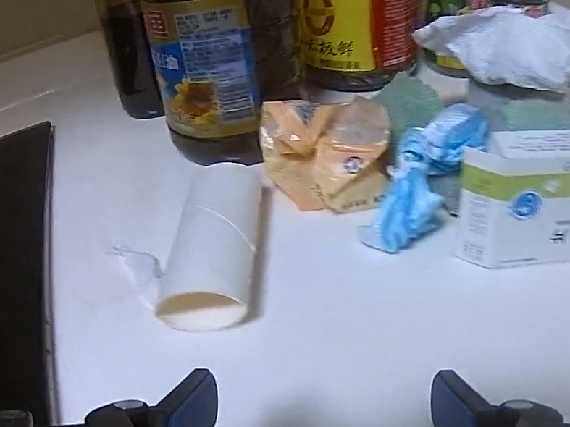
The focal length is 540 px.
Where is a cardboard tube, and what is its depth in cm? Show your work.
Pixel: (214, 255)
Edge pixels: (171, 243), (259, 254)
Apparent size = sqrt((259 - 171)^2 + (254 - 243)^2) = 89 px
Real size ≈ 4.7 cm
Depth = focal length * real size / apparent size = 540 * 4.7 / 89 = 28.5 cm
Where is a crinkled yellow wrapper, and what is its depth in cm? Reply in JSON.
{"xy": [327, 153], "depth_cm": 31.3}
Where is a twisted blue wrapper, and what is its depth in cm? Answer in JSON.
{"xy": [417, 197], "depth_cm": 28.2}
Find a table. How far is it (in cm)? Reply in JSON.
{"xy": [341, 327], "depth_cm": 26.1}
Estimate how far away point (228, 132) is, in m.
0.35
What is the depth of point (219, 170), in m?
0.32
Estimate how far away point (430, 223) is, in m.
0.31
